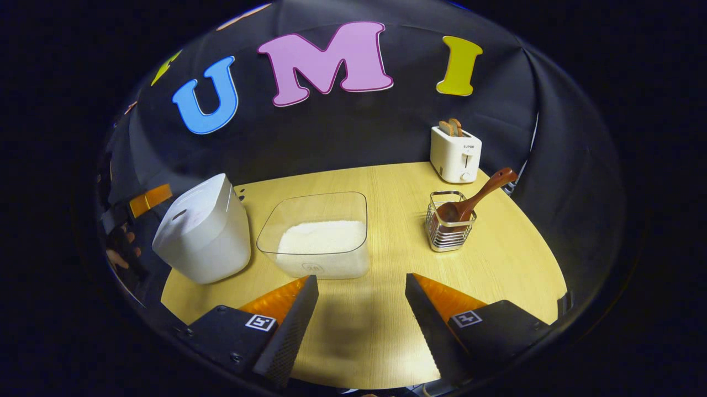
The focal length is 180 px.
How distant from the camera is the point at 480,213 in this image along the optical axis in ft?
1.283

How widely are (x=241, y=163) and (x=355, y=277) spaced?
25.67 inches

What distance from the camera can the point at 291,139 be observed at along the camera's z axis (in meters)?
0.553

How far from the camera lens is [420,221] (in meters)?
0.419

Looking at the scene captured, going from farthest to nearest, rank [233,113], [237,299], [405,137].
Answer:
[405,137]
[233,113]
[237,299]

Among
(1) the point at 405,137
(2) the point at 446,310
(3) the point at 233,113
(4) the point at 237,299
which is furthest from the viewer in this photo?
(1) the point at 405,137

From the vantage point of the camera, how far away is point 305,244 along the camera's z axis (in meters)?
0.367

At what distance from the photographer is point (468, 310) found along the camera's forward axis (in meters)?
0.071

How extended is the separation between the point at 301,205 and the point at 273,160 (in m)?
0.348

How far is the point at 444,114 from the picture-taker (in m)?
0.506

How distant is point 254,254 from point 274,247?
12.8 cm

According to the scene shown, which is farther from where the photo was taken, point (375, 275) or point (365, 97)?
point (365, 97)

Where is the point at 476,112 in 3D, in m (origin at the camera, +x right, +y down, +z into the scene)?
(0.459, -0.394, 0.472)

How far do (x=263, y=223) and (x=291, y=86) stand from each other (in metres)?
0.475

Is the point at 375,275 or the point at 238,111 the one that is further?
the point at 238,111

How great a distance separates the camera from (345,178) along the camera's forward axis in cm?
65.1

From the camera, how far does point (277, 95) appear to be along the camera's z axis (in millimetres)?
399

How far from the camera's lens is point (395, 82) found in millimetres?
406

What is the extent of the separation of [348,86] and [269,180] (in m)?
0.551

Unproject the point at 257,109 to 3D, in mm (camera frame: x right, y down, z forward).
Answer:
(-313, -340, 427)

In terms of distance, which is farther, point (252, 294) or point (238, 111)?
point (238, 111)

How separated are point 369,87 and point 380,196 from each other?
0.376 m

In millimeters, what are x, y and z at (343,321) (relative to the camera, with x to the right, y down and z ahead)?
(-21, 226, 240)
